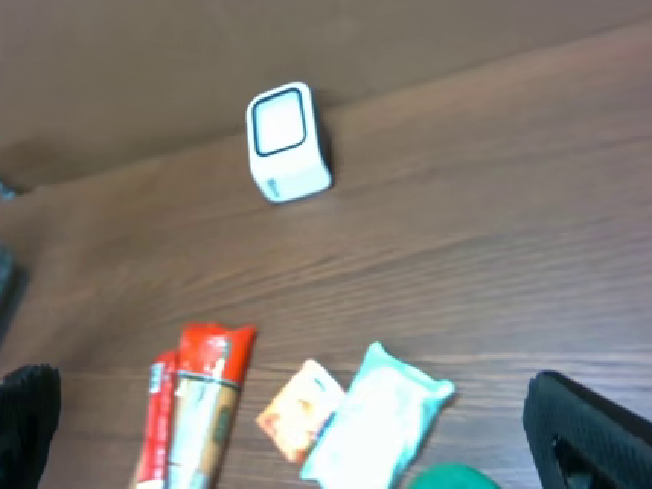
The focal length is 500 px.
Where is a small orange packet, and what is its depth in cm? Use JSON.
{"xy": [293, 419], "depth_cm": 43.1}
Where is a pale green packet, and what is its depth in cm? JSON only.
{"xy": [367, 445], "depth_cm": 39.4}
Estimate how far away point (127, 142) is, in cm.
86.1
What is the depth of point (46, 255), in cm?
82.8
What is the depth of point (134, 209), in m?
0.787
